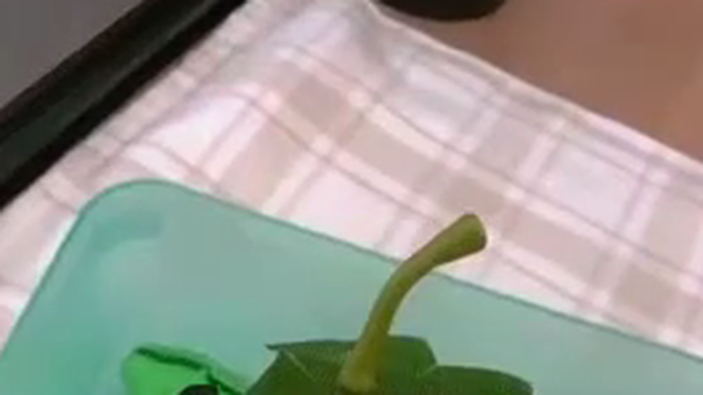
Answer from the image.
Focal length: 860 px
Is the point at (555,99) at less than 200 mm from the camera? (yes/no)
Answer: No.
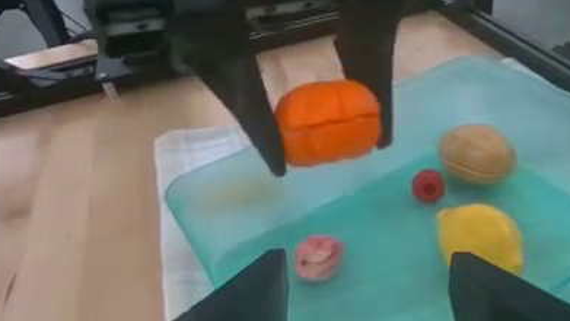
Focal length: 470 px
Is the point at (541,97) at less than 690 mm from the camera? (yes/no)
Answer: Yes.
